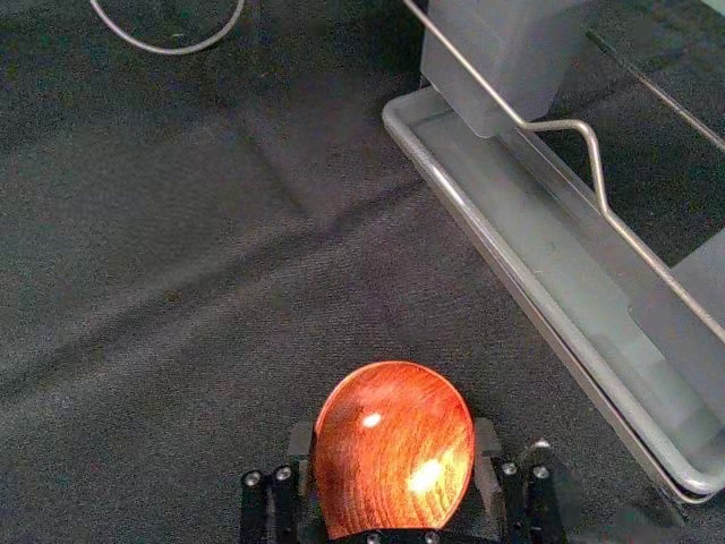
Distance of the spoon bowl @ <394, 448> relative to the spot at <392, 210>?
Close to 133 millimeters.
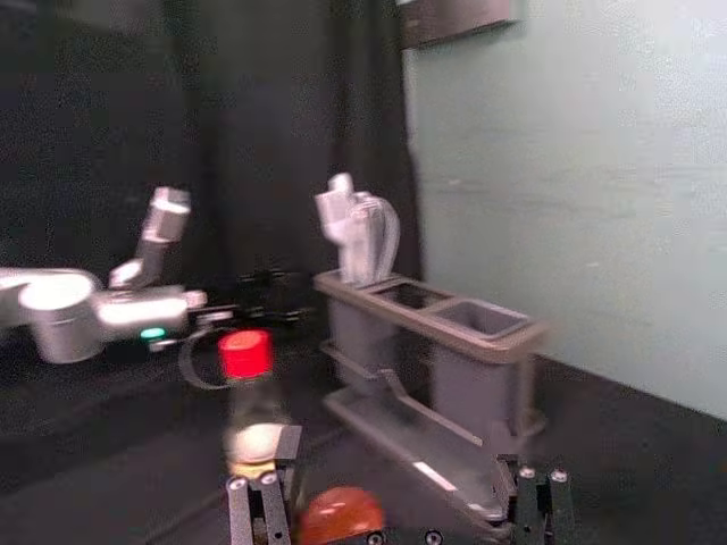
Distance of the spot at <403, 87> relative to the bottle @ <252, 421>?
Close to 929 millimeters.
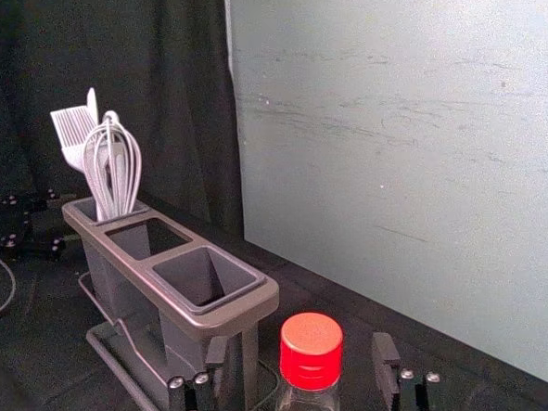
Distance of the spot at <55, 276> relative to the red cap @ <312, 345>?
Close to 492 millimeters.
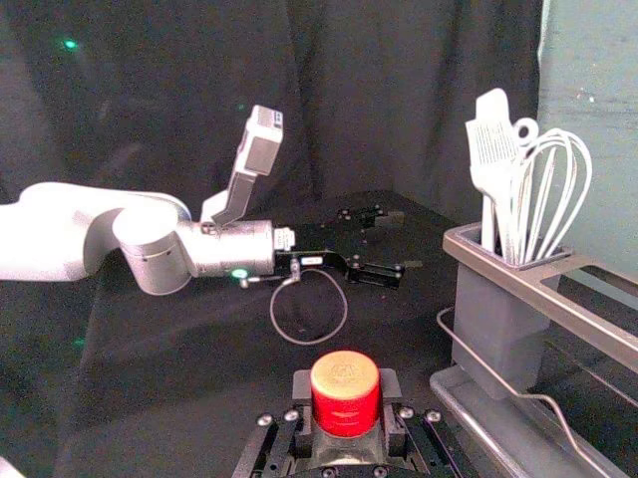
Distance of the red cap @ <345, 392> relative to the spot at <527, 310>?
Close to 200 millimeters.
